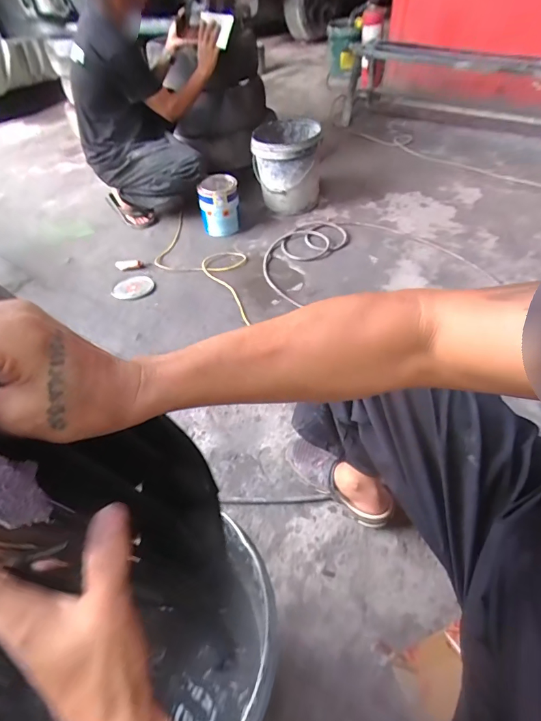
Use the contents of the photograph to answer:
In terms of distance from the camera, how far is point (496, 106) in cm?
194.5

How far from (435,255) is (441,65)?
1.051 m

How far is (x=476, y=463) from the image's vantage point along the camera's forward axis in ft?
1.517

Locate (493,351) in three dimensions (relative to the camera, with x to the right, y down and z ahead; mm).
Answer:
(158, -6, 280)

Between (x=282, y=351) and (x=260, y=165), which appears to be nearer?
(x=282, y=351)

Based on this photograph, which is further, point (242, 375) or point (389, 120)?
point (389, 120)

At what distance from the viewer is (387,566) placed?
770 millimetres

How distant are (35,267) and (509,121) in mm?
2346

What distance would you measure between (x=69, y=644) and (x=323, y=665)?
23.74 inches

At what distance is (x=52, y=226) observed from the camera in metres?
1.979

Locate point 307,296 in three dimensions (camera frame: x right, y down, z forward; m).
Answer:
(0.136, -0.233, 1.438)

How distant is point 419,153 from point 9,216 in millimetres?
2138

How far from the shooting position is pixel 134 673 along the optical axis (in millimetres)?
245

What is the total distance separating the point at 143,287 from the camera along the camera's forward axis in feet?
4.777

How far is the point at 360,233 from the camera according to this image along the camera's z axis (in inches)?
62.57

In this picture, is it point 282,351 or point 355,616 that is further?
point 355,616

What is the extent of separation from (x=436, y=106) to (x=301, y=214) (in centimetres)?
108.0

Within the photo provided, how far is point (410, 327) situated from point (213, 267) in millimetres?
1335

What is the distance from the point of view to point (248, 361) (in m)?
0.284

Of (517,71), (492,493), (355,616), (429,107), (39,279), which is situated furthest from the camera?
(429,107)

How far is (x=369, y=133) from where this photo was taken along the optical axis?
2.225 meters

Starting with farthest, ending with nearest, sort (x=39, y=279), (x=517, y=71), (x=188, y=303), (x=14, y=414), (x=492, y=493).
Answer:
(x=517, y=71) → (x=39, y=279) → (x=188, y=303) → (x=492, y=493) → (x=14, y=414)

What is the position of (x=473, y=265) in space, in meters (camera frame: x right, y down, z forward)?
(0.727, -0.340, 1.418)
